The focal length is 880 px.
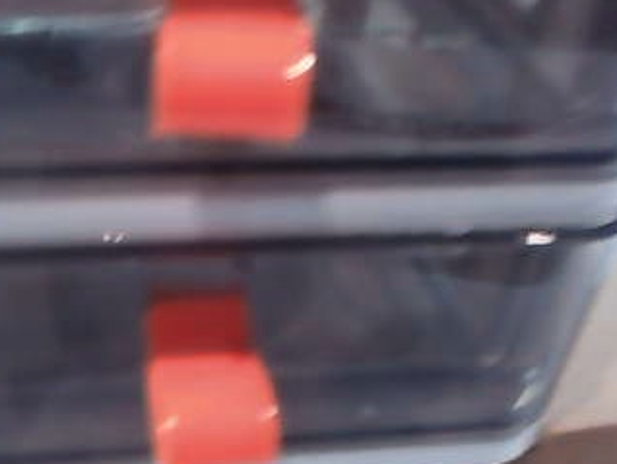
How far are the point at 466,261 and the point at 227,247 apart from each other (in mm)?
41

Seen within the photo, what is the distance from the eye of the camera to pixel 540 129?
0.435 feet

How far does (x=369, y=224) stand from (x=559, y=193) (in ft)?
0.095

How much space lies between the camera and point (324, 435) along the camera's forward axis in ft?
0.512

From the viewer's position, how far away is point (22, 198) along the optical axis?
0.115 metres

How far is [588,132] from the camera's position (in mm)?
134

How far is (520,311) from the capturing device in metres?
0.152

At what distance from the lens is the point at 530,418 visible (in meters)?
0.165

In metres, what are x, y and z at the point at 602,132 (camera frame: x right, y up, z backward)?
(0.042, 0.015, -0.134)

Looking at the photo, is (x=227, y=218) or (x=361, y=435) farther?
(x=361, y=435)

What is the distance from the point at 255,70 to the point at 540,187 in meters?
0.055

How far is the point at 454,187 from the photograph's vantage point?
0.430 feet

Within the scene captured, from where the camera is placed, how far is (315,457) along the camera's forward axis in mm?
157

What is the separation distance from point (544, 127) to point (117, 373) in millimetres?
76

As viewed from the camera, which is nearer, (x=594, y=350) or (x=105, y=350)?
(x=105, y=350)

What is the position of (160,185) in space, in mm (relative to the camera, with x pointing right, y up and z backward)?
(-20, 6, -120)

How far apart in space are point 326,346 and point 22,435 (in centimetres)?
5.2

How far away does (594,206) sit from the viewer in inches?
5.48

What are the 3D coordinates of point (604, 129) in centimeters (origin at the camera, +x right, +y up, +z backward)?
(4.3, 1.5, -13.4)

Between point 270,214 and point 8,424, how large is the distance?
5.6 centimetres
